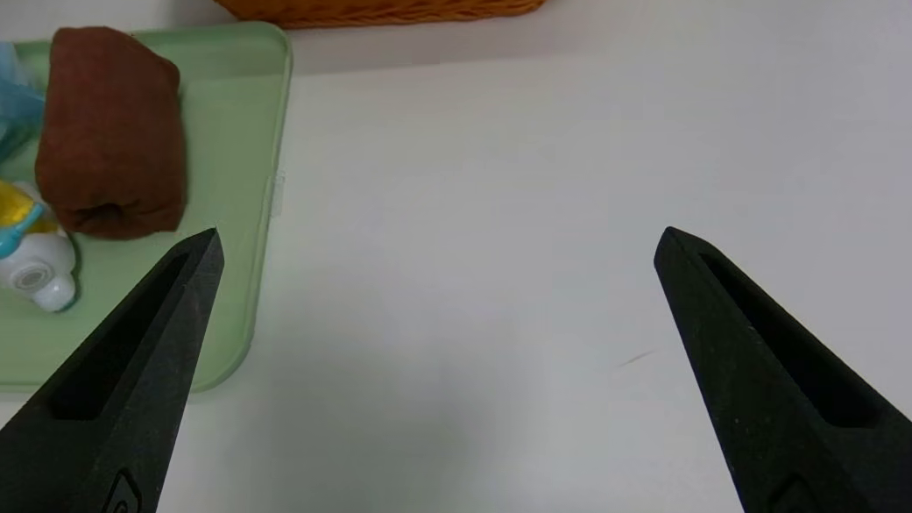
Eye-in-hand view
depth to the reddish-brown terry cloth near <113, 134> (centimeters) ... 30.8
